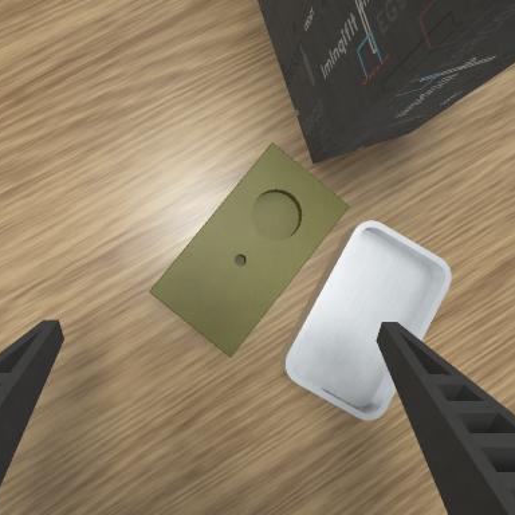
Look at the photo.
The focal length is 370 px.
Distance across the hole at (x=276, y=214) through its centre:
2.2 cm
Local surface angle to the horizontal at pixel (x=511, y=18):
90°
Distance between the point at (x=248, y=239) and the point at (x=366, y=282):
5.7 cm
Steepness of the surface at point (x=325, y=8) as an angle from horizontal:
90°
